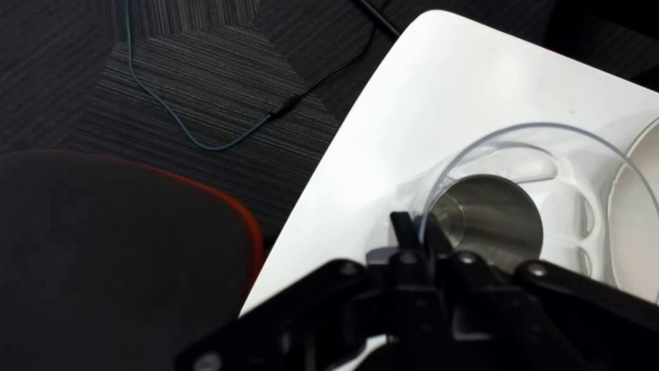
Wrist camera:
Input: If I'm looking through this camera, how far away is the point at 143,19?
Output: 120 cm
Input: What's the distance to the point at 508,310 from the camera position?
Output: 9 cm
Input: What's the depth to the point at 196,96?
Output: 117 cm
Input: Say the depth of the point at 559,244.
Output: 20 cm
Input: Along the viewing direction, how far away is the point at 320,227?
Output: 36 cm
